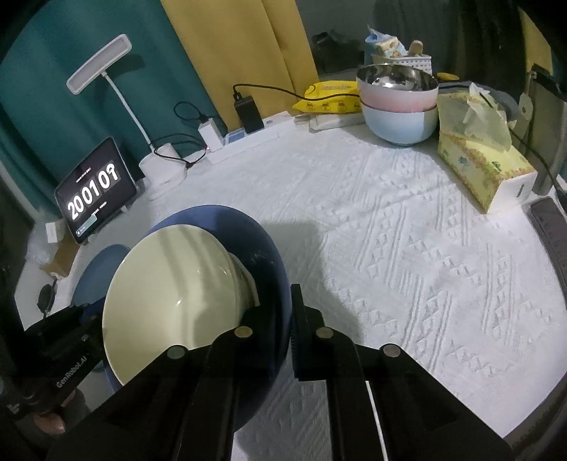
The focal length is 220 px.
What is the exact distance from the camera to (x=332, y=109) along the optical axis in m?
0.342

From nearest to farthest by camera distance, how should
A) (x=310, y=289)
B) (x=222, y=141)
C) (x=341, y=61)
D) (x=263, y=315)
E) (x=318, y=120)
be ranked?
(x=263, y=315) → (x=310, y=289) → (x=318, y=120) → (x=222, y=141) → (x=341, y=61)

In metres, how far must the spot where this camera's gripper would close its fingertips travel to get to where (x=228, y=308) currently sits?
0.043

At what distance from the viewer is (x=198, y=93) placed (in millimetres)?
390

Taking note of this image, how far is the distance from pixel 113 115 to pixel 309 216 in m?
0.494

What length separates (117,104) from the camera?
0.315m

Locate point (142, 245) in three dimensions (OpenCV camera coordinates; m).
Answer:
(-0.105, 0.011, 0.143)

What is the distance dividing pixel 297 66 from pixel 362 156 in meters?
0.239

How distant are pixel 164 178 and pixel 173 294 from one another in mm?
353

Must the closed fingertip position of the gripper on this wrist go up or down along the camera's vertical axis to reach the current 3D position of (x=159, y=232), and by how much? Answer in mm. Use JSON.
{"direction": "up", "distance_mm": 36}

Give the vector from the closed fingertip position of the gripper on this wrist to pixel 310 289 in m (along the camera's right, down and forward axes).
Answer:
(0.026, 0.016, 0.059)

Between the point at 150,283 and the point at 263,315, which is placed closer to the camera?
the point at 263,315

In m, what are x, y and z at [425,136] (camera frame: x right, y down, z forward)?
(0.194, -0.127, 0.225)

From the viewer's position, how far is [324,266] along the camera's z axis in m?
0.199

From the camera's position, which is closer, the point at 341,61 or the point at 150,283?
the point at 150,283

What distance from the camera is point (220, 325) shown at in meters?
0.141

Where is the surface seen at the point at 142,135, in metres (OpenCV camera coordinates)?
(-0.316, -0.220, 0.393)

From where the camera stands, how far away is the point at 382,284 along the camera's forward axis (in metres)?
0.168

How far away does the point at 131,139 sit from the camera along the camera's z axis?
0.396 meters

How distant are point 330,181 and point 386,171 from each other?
0.243ft

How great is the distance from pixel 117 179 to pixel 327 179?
0.468m

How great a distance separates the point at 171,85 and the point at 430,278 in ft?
1.778

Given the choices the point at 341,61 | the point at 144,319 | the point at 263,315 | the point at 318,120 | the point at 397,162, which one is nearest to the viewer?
the point at 263,315

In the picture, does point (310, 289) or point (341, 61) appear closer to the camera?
point (310, 289)

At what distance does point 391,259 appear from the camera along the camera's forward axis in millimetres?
178

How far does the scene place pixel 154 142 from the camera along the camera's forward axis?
40.5 centimetres

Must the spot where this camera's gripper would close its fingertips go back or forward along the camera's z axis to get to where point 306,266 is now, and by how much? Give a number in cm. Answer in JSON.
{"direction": "forward", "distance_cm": 7.6}
